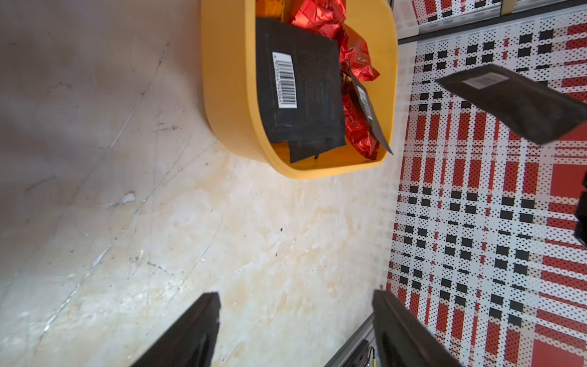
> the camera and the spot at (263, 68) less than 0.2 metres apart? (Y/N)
Y
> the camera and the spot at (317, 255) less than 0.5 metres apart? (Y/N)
Y
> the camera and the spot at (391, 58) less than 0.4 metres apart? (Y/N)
Y
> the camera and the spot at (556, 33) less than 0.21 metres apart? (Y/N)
N
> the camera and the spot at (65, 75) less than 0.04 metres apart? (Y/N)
N
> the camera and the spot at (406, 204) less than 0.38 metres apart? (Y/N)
N
